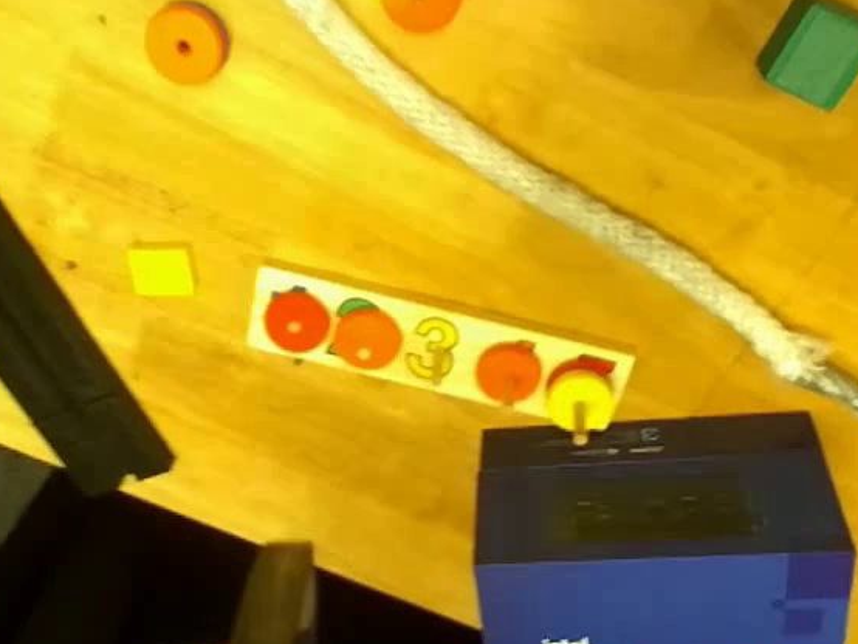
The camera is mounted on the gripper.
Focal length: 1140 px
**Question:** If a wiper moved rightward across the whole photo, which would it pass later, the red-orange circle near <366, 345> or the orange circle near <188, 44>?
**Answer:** The red-orange circle.

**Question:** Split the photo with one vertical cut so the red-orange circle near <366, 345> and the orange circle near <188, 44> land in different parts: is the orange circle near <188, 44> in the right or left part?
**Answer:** Left.

